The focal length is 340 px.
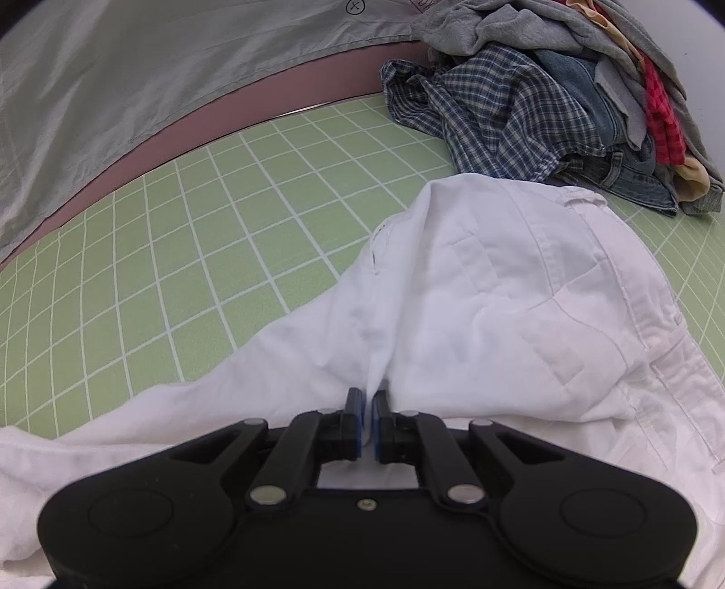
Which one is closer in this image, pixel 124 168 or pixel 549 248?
pixel 549 248

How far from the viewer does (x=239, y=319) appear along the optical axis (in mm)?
200

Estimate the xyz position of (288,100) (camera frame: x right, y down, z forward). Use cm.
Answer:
(-9.5, -25.3, 33.1)

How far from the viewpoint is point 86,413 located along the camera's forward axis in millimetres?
159

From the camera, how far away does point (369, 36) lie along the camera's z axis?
0.321 meters

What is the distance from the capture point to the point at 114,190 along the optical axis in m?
0.274

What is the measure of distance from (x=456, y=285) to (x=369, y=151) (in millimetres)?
204

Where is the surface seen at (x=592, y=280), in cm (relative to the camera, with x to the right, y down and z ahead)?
(13.3, -2.1, 17.0)

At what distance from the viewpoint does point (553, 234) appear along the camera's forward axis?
17.5cm

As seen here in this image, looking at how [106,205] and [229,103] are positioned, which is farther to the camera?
[229,103]

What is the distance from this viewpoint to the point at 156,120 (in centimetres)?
26.3

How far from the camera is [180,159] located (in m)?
0.294

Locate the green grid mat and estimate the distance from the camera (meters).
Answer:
(204,254), 0.226 meters

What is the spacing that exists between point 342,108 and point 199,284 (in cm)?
27.3

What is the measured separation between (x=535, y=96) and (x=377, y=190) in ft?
0.525

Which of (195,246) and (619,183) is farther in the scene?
(619,183)

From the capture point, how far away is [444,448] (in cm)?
7.4

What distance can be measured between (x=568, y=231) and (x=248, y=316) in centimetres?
20.4
